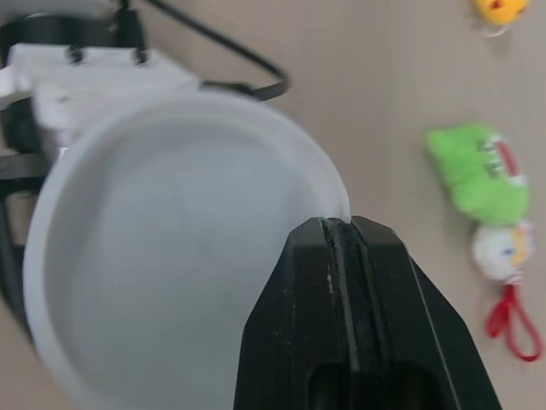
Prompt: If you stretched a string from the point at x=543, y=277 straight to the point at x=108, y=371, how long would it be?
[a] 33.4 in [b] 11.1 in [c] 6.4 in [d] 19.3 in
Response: d

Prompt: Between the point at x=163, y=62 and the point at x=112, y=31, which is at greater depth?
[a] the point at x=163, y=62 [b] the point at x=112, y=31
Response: b

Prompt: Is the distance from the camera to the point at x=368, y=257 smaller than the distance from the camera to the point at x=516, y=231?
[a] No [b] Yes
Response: b

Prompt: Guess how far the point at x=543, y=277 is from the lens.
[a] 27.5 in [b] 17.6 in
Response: b

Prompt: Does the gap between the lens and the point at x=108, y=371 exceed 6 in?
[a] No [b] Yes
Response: a

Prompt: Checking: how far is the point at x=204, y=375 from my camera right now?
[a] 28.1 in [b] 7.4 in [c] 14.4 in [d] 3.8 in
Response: d

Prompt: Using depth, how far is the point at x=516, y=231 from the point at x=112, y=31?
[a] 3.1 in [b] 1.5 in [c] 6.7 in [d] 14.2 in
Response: d

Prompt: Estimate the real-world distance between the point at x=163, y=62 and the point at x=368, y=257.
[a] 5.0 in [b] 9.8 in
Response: a

